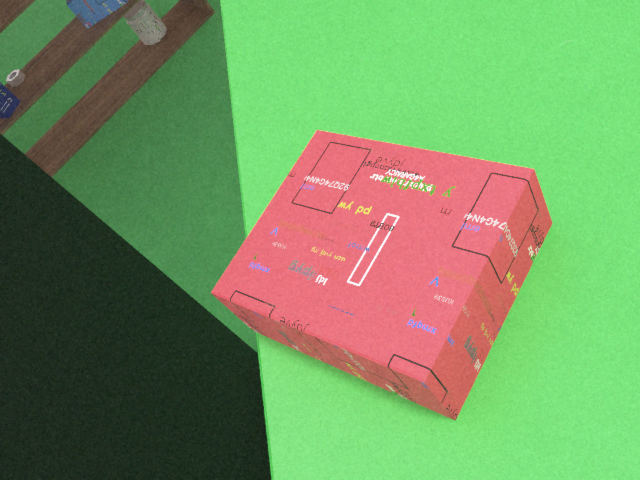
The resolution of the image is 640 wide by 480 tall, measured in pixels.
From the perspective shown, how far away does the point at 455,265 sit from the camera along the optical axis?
220mm

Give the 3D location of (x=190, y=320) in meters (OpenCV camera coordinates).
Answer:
(-0.189, 0.117, 1.028)

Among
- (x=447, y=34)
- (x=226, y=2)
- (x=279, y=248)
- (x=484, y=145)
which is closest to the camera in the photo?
(x=279, y=248)

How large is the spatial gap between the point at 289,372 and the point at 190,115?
1497 millimetres

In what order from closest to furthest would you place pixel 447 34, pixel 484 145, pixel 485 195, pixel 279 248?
pixel 485 195 < pixel 279 248 < pixel 484 145 < pixel 447 34

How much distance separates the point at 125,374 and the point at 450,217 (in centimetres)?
67.2

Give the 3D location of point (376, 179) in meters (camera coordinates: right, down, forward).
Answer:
(0.020, -0.022, 0.255)

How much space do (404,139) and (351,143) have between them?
0.146ft

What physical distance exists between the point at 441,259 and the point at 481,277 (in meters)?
0.014

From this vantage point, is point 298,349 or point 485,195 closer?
point 485,195

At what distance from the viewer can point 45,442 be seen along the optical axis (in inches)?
26.03

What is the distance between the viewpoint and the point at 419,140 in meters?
0.303

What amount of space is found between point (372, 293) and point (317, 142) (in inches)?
3.08

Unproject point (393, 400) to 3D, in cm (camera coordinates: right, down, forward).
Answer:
(2.5, 5.5, 24.1)

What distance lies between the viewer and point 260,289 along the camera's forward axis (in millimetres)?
250

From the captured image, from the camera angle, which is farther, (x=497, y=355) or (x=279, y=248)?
(x=279, y=248)

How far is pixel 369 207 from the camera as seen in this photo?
24.9 centimetres

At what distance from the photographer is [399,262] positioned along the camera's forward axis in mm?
230

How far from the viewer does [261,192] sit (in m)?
0.329

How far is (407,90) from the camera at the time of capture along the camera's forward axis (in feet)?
1.061

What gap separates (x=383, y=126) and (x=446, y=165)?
0.259ft

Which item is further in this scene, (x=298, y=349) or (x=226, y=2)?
(x=226, y=2)

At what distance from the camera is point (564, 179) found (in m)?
0.260
